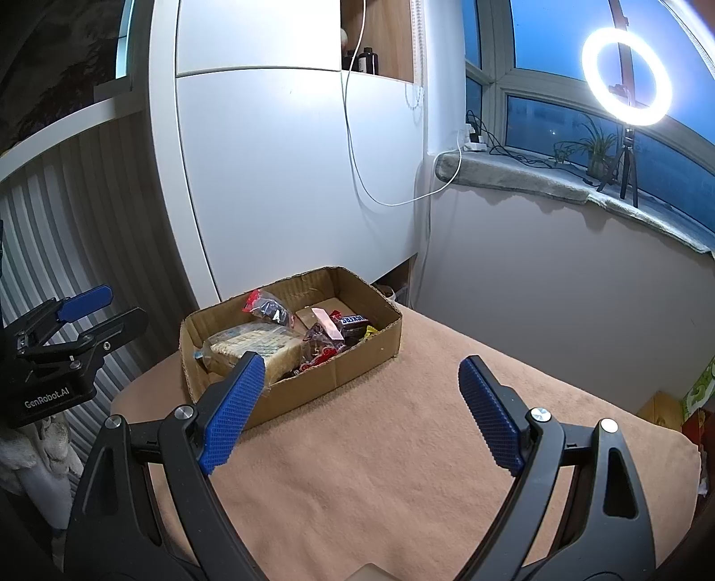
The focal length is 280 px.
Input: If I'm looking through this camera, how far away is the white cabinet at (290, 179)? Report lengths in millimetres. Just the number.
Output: 436
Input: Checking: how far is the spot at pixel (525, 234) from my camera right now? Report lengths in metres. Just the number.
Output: 0.608
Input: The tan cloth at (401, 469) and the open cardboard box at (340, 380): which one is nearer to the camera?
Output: tan cloth
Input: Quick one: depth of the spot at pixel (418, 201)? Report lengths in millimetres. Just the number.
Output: 766
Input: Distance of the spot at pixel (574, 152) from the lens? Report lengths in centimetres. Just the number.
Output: 75.5
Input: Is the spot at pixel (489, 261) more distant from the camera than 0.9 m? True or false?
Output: False.
